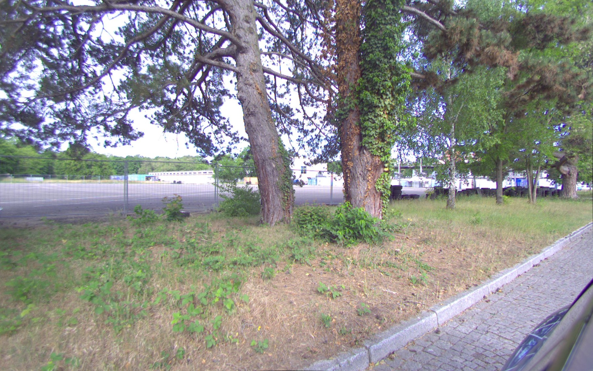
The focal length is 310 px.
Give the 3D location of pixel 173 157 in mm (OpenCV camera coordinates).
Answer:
(-4959, -966, 12787)

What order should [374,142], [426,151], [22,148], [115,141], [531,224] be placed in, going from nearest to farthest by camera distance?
[374,142], [531,224], [22,148], [115,141], [426,151]

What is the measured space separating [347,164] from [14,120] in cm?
1144

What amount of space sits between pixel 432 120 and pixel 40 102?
16.5 m

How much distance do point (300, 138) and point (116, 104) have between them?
22.4 feet

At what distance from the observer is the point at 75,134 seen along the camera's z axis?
1100 cm

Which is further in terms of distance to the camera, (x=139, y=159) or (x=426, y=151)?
(x=426, y=151)

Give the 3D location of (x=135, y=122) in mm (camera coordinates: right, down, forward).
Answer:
(-5740, -2079, 11178)

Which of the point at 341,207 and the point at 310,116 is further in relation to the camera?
the point at 310,116

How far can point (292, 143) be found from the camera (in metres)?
12.6

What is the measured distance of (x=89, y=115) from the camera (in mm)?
10326

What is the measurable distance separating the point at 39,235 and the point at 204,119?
8.48 metres

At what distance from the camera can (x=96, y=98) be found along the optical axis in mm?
10070

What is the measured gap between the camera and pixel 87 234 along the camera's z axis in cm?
606

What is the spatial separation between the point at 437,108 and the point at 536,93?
9.86 meters

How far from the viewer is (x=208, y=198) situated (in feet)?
70.6

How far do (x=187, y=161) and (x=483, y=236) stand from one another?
10415mm

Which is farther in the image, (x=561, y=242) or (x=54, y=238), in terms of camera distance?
(x=561, y=242)

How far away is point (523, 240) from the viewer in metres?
7.17

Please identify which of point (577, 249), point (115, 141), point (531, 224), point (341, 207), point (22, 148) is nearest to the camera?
point (341, 207)

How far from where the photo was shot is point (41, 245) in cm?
515

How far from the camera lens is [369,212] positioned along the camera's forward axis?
5914 millimetres

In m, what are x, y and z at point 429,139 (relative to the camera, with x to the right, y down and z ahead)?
(7.21, -2.15, 16.13)
